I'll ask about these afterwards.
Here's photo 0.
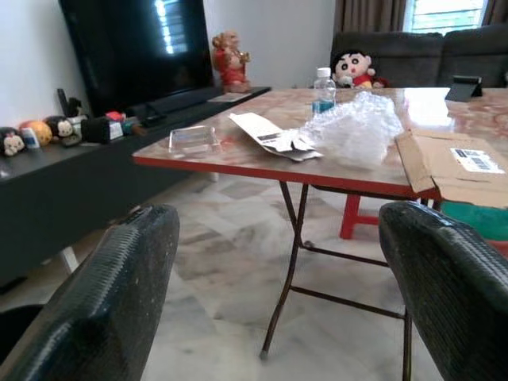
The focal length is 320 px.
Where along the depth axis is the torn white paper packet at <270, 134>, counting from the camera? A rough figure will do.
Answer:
65 cm.
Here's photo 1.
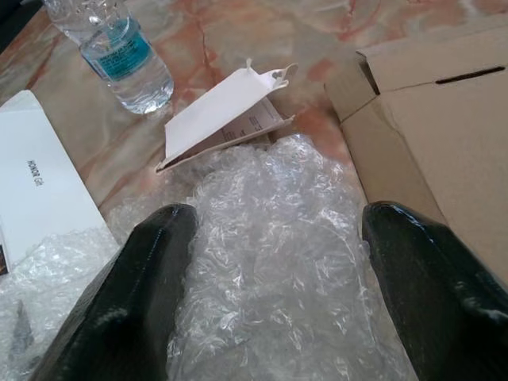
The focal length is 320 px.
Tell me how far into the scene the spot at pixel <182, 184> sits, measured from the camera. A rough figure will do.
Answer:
23 cm.
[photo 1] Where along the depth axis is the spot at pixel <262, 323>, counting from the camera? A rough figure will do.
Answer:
8 cm.
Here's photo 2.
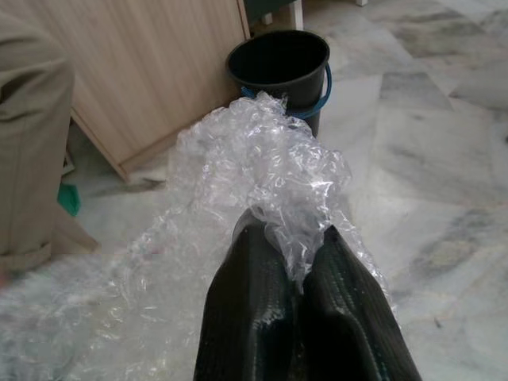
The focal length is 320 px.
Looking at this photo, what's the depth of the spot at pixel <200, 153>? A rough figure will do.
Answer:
14 cm.
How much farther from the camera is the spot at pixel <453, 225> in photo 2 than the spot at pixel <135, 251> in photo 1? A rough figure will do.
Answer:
76 cm.
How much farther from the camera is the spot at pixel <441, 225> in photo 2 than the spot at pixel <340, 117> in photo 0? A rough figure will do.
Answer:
31 cm.
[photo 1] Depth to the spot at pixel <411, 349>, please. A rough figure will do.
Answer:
7 cm.
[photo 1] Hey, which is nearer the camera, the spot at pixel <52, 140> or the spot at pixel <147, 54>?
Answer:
The spot at pixel <147, 54>.
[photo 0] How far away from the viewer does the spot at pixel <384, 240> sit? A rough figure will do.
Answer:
10 cm.
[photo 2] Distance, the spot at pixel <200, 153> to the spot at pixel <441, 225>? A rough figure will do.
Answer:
86 cm.
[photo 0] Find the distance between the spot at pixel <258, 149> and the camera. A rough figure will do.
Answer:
66 cm.
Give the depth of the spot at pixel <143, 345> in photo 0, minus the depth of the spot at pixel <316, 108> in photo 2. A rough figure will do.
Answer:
-83 cm.
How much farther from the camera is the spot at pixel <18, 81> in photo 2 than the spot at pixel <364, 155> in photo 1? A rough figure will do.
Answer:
20 cm.
